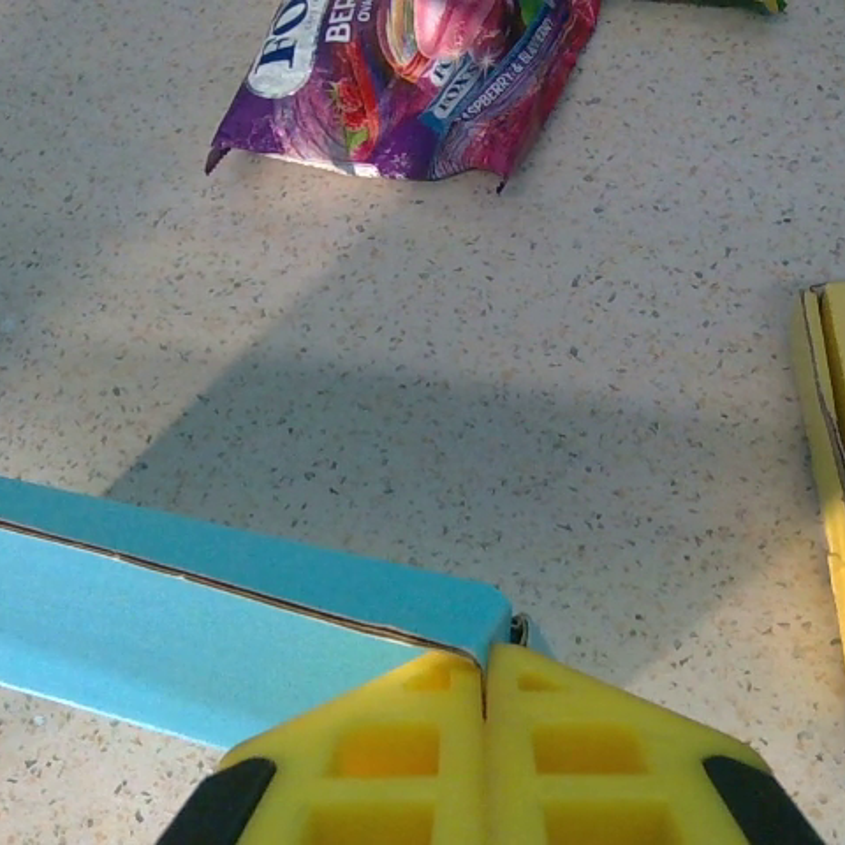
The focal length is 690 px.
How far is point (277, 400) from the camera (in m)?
0.275
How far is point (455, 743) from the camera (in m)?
0.067
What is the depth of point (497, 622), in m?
0.093
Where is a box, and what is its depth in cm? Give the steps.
Position in the image: (201, 632)
Endpoints: (187, 738), (233, 530)
Apparent span = sqrt((233 - 187)^2 + (738 - 530)^2) = 213 px
Physical span: about 3.4 cm
Distance = focal length * physical span / apparent span = 690 * 3.4 / 213 = 11.0 cm
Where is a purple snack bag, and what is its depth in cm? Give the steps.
Position in the image: (396, 88)
Endpoints: (240, 90), (562, 90)
Apparent span = 562 - 240 = 322 px
Physical span: about 13.9 cm
Distance = focal length * physical span / apparent span = 690 * 13.9 / 322 = 29.8 cm
